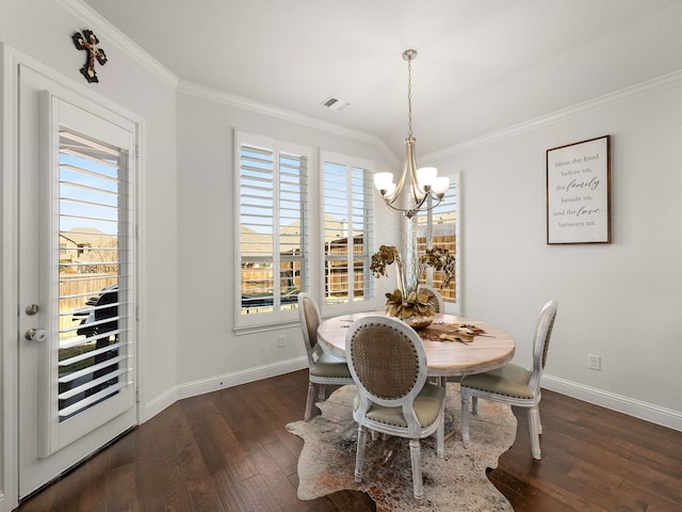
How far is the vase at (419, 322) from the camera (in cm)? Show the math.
Opposite edges: (402, 319), (433, 317)
Actual span ~ 23.5 cm
Span in pixels = sqrt((433 - 402)**2 + (319 - 317)**2) = 31 px
Focal length ~ 330 px
Depth = focal length * actual span / span in pixels = 330 * 23.5 / 31 = 250.2 cm
